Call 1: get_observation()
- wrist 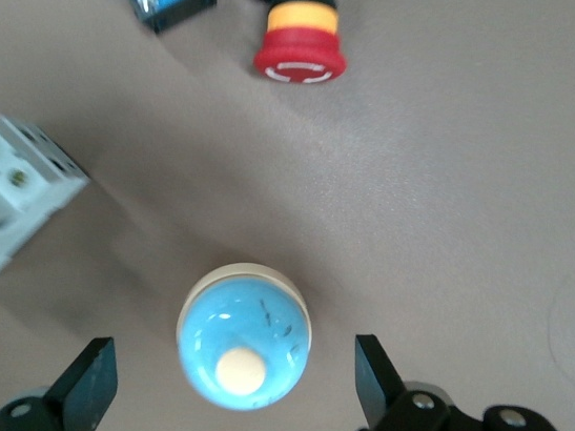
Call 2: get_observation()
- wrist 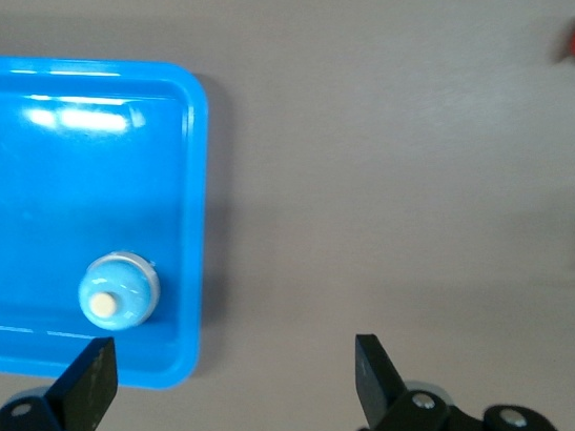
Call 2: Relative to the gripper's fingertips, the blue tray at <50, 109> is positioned 0.168 meters to the left, 0.111 meters up and 0.196 meters forward.
